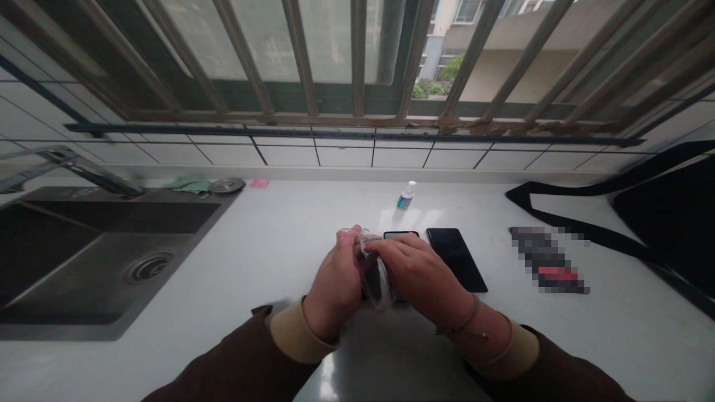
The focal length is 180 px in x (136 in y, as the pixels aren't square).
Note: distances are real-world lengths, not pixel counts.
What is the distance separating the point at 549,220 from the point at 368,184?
45.5 centimetres

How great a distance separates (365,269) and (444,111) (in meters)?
0.466

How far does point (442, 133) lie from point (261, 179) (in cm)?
51.2

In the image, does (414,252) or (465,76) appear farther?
(465,76)

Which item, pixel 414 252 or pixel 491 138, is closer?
pixel 414 252

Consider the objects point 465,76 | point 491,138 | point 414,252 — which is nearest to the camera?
point 414,252

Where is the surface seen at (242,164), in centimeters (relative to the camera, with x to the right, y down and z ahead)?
(-34.3, -14.3, 51.2)

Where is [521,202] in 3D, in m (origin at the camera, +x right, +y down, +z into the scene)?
(0.441, 0.001, 0.499)

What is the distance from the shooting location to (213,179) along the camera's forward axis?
51.5 centimetres

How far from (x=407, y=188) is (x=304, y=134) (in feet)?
0.973

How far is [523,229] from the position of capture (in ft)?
1.318

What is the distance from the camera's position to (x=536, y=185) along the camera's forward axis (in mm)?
524

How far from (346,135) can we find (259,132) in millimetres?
206

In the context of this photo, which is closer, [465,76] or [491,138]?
[465,76]

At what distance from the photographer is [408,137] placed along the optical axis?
433 mm

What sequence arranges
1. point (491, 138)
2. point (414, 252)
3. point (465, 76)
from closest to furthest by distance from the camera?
point (414, 252) → point (465, 76) → point (491, 138)

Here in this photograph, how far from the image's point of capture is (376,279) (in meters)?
0.299

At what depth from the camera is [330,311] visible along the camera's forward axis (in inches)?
7.56

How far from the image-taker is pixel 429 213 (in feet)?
1.519

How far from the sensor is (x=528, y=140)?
0.440m

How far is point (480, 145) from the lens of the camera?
0.460 metres

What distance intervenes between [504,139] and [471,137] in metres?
0.086

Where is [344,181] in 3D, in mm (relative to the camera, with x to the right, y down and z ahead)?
(-52, -75, 501)
